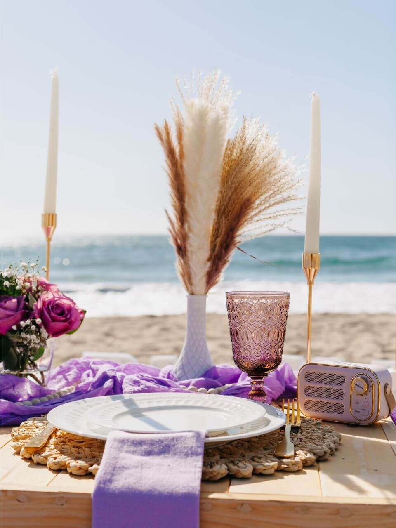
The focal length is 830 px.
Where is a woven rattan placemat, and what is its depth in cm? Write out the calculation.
Position in the image: (214, 456)
Edge pixels: (13, 449), (333, 451)
Span in pixels = sqrt((333 - 13)^2 + (451 - 449)^2) = 320 px
True span: about 36.6 cm
Distance from the camera = focal length * true span / span in pixels = 830 * 36.6 / 320 = 94.9 cm
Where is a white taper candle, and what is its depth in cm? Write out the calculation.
Position in the image: (313, 180)
Edge pixels: (312, 252), (317, 95)
Span in pixels = sqrt((317 - 312)^2 + (252 - 95)^2) = 157 px
True span: about 22.8 cm
Distance from the camera = focal length * true span / span in pixels = 830 * 22.8 / 157 = 120.5 cm
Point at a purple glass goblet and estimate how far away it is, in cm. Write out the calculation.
Position in the image: (257, 333)
Edge pixels: (257, 291), (257, 400)
Span in pixels = 400 - 291 = 109 px
True span: about 14.3 cm
Distance from the camera = focal length * true span / span in pixels = 830 * 14.3 / 109 = 108.9 cm
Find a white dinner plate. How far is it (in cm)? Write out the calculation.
Position in the image: (91, 431)
Edge pixels: (47, 418), (284, 424)
Span in pixels = sqrt((284 - 47)^2 + (424 - 418)^2) = 237 px
True span: about 28.1 cm
Distance from the camera = focal length * true span / span in pixels = 830 * 28.1 / 237 = 98.4 cm
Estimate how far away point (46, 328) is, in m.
1.205
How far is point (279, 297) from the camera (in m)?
1.094
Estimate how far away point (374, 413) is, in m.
1.105
